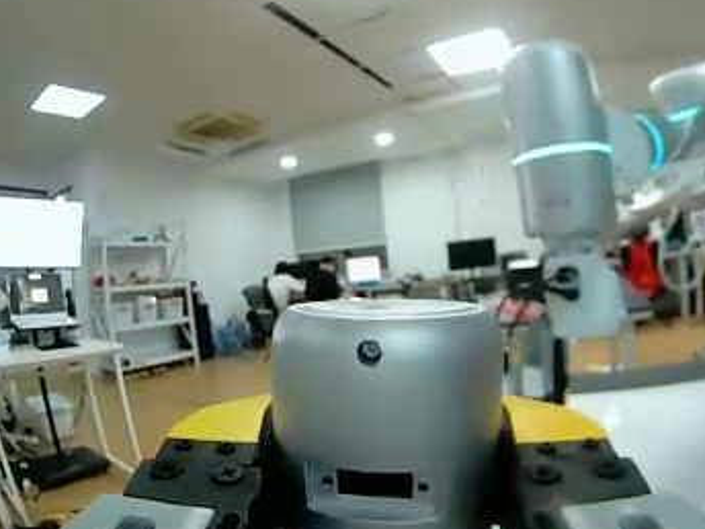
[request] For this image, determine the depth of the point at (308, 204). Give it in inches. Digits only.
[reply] 231
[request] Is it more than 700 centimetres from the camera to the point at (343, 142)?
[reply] nope
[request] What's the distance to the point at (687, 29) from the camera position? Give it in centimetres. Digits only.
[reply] 237
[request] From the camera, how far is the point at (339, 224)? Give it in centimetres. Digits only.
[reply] 565
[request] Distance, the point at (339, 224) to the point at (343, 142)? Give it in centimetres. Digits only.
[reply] 115
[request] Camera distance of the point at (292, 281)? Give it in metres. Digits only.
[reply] 5.56
